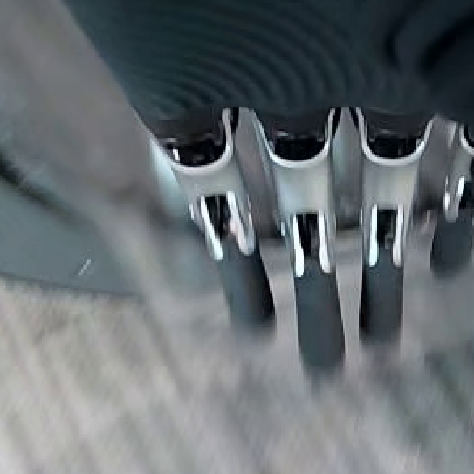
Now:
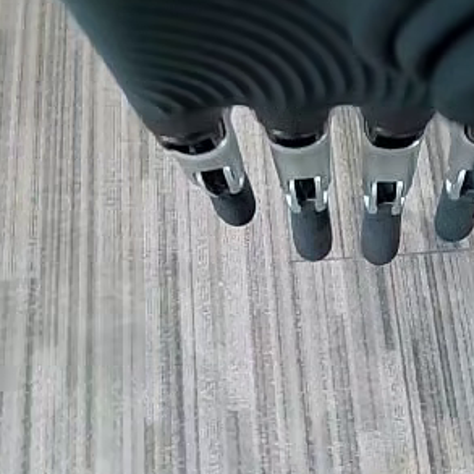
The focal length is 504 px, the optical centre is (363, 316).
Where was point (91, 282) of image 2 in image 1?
out of view
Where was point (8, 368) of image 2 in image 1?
out of view
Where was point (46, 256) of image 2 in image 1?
out of view
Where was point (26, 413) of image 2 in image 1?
out of view
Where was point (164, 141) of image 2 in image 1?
on the gripper
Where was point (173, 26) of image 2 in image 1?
on the gripper
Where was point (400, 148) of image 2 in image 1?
on the gripper
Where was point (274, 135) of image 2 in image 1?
on the gripper
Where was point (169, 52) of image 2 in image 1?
on the gripper
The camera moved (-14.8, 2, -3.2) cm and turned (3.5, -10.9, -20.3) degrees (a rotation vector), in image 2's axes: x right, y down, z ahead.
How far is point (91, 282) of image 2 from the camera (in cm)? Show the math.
Match in image 1: out of view, so can't triangulate
Depth ≈ 58.1 cm
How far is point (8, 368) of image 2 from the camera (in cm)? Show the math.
Match in image 1: out of view, so can't triangulate
Depth ≈ 55.0 cm
